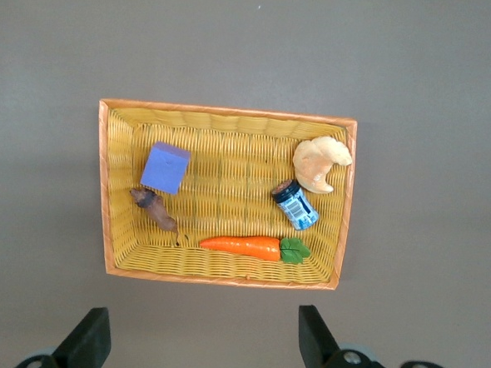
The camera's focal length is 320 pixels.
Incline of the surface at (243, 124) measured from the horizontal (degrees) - 67°
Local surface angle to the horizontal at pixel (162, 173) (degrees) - 5°
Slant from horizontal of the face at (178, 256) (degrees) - 61°
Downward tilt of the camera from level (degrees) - 80°
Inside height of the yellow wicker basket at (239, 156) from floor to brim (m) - 0.07 metres
